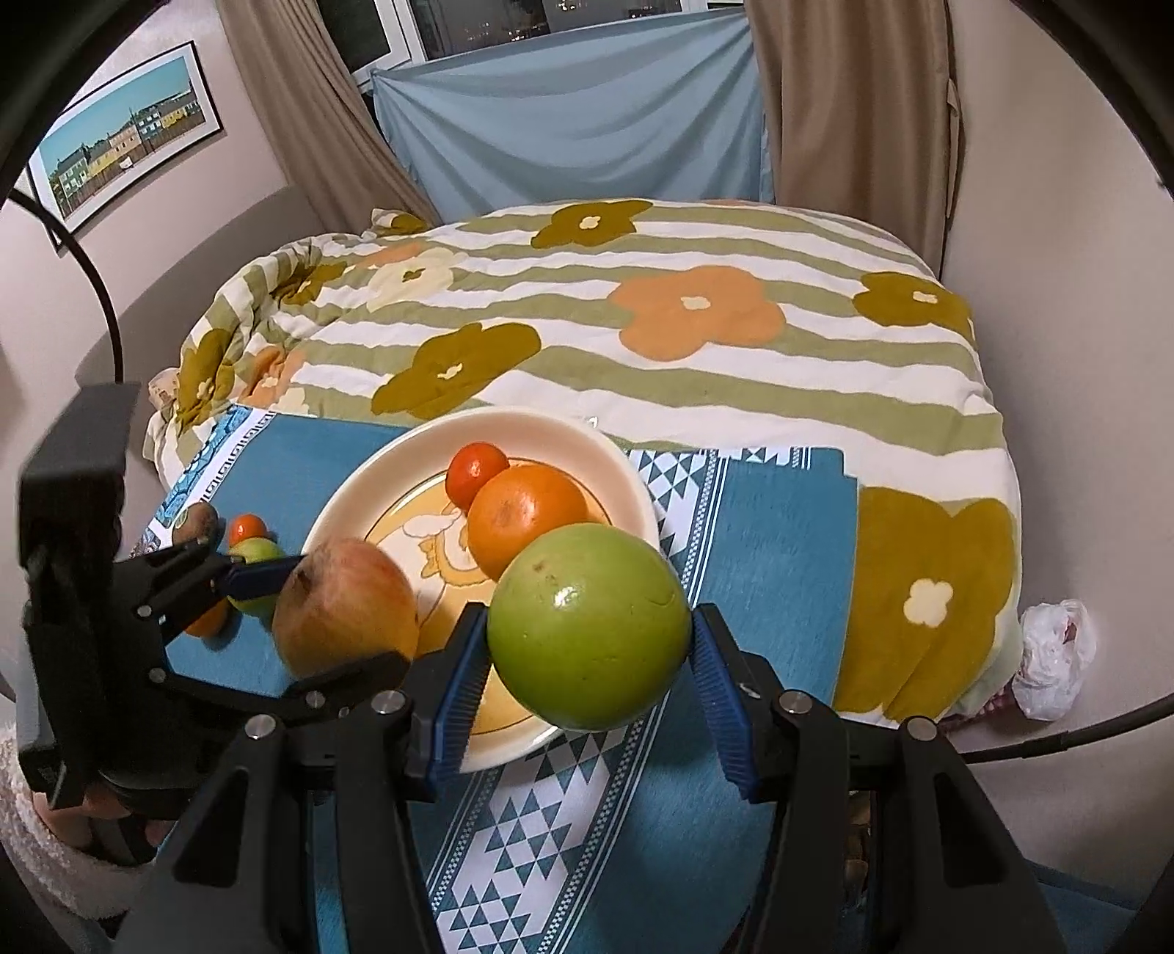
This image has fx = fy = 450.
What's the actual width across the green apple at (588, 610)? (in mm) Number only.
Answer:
48
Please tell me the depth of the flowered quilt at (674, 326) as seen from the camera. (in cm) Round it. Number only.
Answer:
63
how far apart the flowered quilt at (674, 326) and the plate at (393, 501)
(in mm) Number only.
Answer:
519
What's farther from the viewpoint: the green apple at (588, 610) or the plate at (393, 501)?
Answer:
plate
